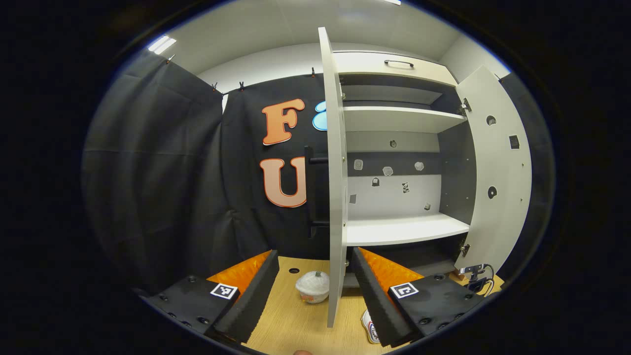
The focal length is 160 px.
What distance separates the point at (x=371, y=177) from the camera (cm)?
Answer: Maybe 73.8 centimeters.
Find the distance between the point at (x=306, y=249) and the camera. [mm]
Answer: Roughly 955 millimeters from the viewpoint.
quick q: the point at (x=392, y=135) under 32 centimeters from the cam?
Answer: Nope
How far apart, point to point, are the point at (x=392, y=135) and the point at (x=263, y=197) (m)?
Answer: approx 0.867 meters
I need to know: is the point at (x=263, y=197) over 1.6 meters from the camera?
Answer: Nope
